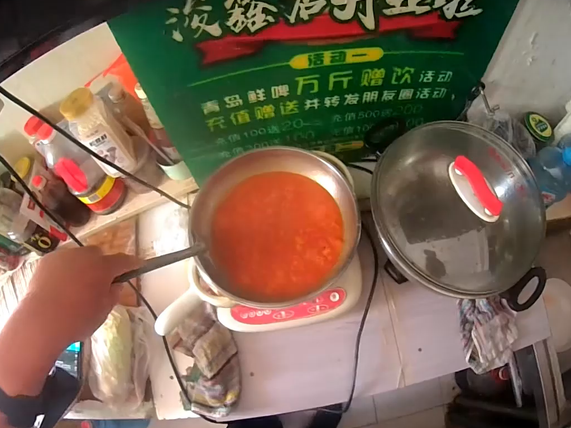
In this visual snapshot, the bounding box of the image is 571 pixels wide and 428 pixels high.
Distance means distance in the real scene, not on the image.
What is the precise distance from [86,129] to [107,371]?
455mm

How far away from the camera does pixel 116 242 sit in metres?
0.726

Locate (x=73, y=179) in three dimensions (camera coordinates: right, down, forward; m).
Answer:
(-0.426, -0.083, 0.600)

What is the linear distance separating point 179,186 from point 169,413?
48.8 cm

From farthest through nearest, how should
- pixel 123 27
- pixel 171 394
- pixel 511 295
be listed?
pixel 171 394 → pixel 511 295 → pixel 123 27

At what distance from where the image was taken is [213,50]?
434 mm

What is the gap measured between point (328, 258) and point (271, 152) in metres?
0.222

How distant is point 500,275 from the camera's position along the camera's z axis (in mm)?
544

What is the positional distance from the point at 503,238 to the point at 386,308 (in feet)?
0.912

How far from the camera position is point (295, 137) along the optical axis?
0.668 m

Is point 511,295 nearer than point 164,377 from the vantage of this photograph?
Yes

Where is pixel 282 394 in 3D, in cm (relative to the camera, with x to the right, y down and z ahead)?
(-0.5, 33.4, 57.7)

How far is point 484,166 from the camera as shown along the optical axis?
0.611m

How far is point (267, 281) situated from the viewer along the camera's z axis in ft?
1.902

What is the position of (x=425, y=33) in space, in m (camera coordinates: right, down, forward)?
(0.215, -0.292, 0.456)

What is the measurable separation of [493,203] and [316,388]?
1.468ft

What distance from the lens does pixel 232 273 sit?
59.0cm

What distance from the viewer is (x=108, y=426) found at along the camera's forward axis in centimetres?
94.9

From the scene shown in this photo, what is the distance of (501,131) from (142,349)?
851mm

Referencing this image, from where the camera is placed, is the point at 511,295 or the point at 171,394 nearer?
the point at 511,295

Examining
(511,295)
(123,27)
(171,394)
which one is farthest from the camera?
(171,394)

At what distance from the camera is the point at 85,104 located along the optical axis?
1.635 feet
